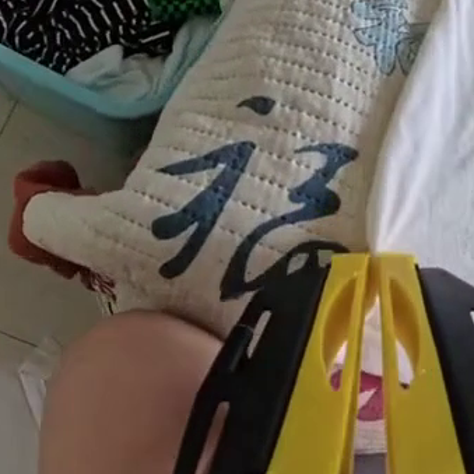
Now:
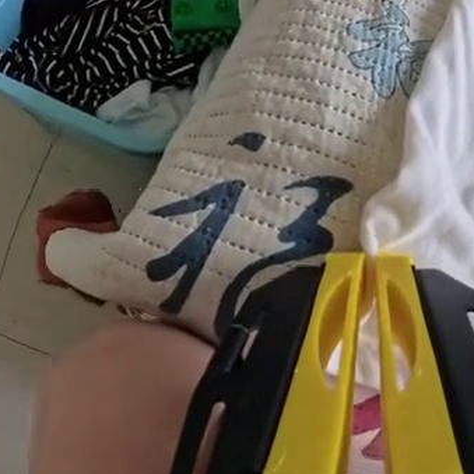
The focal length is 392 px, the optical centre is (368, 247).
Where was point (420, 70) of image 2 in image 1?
[417, 51]
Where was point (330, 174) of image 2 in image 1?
[338, 141]
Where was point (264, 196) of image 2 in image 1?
[275, 158]
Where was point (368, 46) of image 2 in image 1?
[371, 24]
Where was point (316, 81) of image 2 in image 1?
[323, 53]
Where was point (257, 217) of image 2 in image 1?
[268, 178]
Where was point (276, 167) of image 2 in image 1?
[286, 131]
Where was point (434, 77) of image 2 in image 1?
[430, 58]
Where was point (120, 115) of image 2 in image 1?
[91, 80]
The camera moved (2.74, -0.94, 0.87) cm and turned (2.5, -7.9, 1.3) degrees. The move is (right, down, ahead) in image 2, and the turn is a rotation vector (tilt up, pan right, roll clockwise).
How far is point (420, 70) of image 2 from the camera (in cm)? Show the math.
Same point in image 1: (417, 51)
Lens distortion: too large to triangulate
Depth by eye ≈ 21.0 cm
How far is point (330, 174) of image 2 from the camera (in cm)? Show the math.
Same point in image 1: (338, 141)
Lens distortion: small
With the camera's turn undone = (338, 141) rotated by (-2.5, 7.9, -1.3) degrees = (390, 159)
Parallax in x = 390 − 330 = 60 px
Pixels from centre = 390 − 368 = 22 px
Depth = (focal length × move right − pixels from centre × move ahead) ÷ parallax = (392 × 2.74 − 22 × 0.87) ÷ 60 = (1074.08 − 19.14) ÷ 60 = 1054.94 ÷ 60 = 17.6 cm
